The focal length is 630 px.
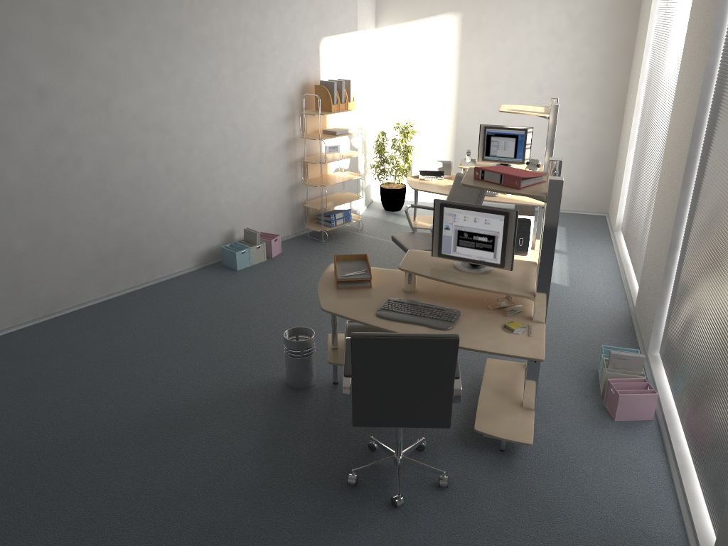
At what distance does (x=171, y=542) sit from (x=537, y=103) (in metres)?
6.37

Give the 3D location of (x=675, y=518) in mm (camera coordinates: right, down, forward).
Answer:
(1583, 1247, 3201)

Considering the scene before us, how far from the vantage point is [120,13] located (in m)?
5.04

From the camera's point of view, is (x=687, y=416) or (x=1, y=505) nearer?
(x=1, y=505)

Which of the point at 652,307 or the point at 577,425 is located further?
the point at 652,307

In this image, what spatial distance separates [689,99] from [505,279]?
1808mm

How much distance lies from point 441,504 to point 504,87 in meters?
5.66

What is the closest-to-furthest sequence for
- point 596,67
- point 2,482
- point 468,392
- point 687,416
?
1. point 2,482
2. point 687,416
3. point 468,392
4. point 596,67

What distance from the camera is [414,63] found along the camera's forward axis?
7.77 meters

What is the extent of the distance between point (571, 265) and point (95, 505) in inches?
189

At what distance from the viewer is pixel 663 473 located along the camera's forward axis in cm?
351

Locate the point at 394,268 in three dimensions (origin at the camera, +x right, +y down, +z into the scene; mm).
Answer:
(300, -46, 6251)

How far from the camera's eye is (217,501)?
3.31 m

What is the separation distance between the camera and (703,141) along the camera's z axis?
13.0ft

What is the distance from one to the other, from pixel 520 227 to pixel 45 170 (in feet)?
13.6

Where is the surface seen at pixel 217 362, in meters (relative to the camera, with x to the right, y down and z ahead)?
(-1.07, 0.65, 4.61)

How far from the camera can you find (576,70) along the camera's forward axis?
731 cm

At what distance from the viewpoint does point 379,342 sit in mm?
2812

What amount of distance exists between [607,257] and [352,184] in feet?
9.92

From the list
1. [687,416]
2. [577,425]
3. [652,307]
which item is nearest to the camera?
[687,416]

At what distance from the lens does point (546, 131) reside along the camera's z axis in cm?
765

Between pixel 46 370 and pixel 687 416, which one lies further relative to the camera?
pixel 46 370

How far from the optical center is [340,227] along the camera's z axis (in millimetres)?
7390
